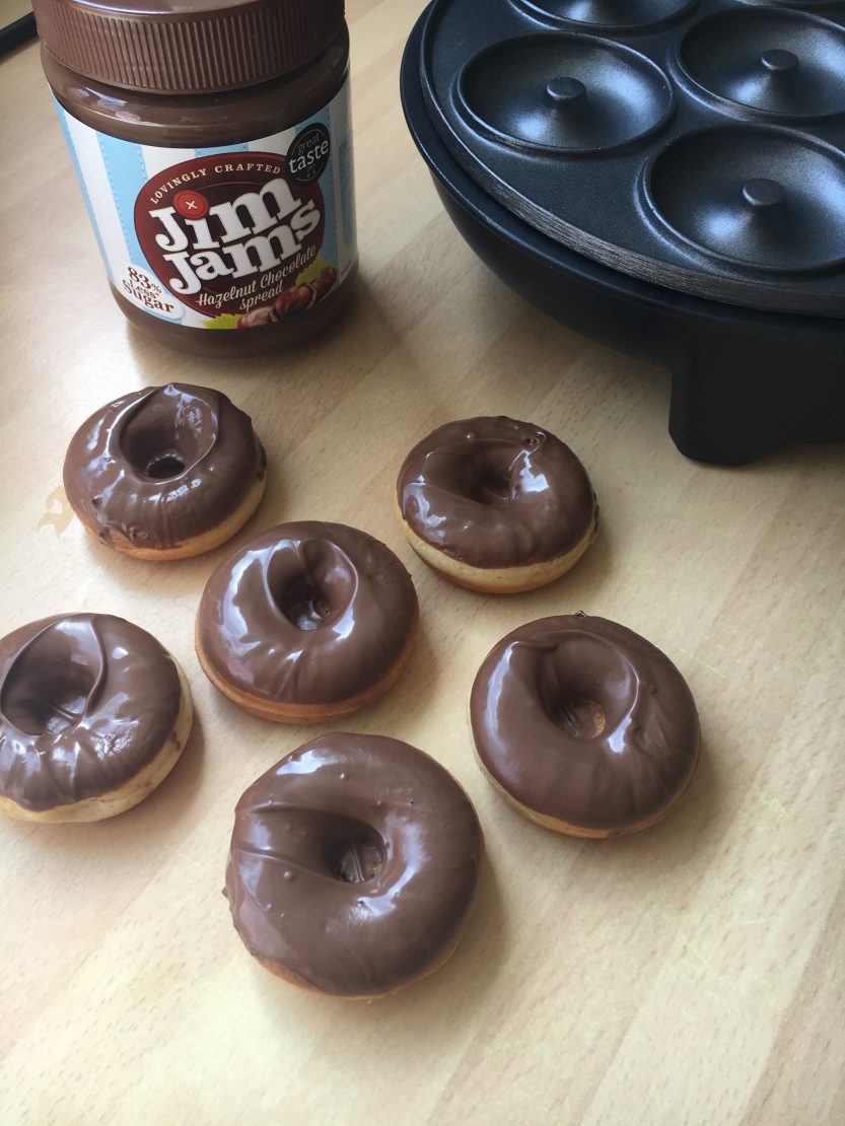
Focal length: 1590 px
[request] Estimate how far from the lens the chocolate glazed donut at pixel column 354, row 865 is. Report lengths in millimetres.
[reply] 361mm
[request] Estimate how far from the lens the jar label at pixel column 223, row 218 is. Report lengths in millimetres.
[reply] 400mm
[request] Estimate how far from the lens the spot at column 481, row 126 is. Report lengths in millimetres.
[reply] 401mm
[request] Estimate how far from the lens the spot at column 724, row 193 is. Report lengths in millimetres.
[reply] 391mm
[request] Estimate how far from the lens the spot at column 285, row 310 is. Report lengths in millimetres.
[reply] 433mm
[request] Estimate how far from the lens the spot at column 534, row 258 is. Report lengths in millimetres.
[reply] 389mm
